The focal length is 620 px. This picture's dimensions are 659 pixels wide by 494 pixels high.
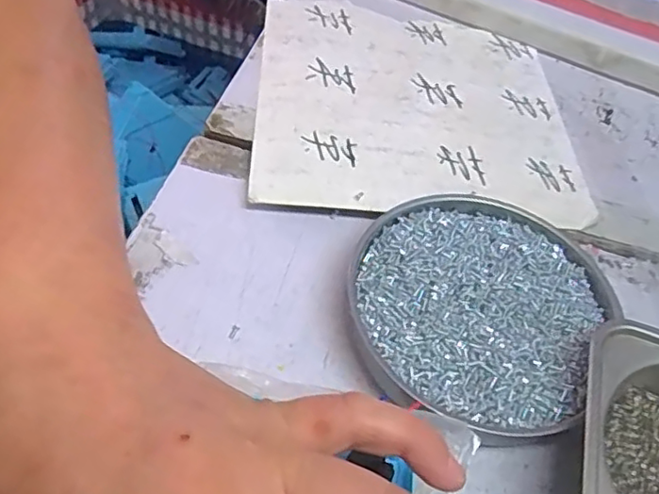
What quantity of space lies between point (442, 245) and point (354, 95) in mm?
144

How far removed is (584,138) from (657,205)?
7.0cm

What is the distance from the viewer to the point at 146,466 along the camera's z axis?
0.482 feet

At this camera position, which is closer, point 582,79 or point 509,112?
point 509,112

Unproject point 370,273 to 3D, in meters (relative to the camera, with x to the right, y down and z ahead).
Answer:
(0.021, 0.014, 0.317)

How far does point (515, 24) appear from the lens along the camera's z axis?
1.587 feet

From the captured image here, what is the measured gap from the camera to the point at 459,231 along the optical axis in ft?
1.112

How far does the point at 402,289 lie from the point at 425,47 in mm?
240

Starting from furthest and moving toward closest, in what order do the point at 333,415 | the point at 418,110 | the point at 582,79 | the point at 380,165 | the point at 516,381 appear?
the point at 582,79 > the point at 418,110 > the point at 380,165 > the point at 516,381 > the point at 333,415

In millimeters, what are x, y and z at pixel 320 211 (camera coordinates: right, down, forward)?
(-5, -20, 360)

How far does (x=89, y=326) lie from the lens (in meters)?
0.177

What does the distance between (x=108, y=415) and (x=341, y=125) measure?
276 mm

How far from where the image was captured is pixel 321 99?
1.364 ft

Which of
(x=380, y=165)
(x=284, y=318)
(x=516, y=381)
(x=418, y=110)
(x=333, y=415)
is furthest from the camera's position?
(x=418, y=110)

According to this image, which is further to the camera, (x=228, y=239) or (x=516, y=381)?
(x=228, y=239)

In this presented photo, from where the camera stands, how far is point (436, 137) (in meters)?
0.405

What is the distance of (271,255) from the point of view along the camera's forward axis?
0.339m

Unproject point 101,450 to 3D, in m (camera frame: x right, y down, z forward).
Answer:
(-0.054, 0.048, 0.148)

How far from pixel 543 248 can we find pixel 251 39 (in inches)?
40.11

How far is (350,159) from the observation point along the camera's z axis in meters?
0.381

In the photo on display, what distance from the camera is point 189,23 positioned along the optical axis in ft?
4.166

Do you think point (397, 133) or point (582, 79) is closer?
point (397, 133)

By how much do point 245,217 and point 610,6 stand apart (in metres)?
0.356
